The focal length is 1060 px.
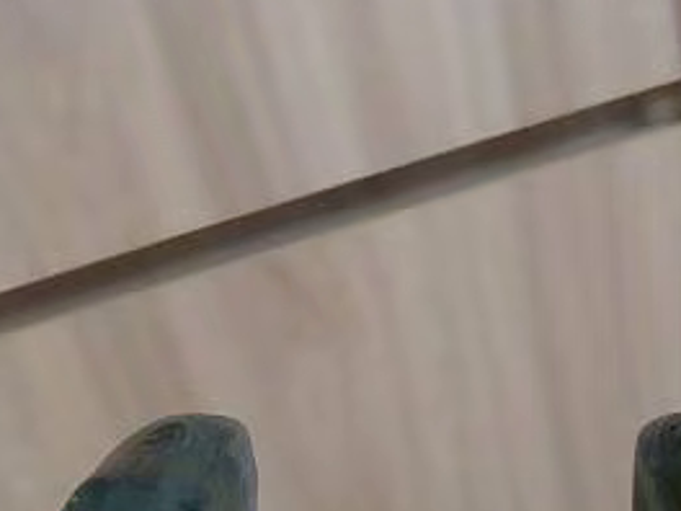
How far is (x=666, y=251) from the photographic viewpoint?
58.7cm

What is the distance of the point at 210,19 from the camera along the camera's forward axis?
19.56 inches

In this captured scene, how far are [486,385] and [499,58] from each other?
18.2cm

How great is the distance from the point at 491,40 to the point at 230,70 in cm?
12.9

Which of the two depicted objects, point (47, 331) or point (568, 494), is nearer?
point (47, 331)

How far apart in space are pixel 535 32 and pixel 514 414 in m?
0.21

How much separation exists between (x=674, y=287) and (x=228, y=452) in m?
0.55

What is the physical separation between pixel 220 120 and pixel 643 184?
230 mm

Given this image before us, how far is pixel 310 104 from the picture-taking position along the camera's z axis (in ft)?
1.70

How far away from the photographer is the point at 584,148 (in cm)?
55.8

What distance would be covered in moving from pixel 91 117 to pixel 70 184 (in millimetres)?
34

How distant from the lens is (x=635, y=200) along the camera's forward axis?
0.57 m

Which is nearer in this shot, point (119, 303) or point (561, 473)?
point (119, 303)

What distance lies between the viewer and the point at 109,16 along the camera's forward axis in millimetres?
488

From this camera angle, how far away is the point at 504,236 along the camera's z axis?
56.4 cm

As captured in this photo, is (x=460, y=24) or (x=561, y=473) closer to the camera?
(x=460, y=24)

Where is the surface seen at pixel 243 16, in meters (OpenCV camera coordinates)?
(-0.044, -0.109, 0.500)

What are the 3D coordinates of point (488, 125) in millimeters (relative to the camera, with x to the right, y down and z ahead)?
(76, -66, 542)

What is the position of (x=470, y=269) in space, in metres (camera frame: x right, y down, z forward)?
(0.070, 0.008, 0.567)

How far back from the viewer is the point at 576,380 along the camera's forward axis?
60.4cm

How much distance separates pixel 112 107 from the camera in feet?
1.64
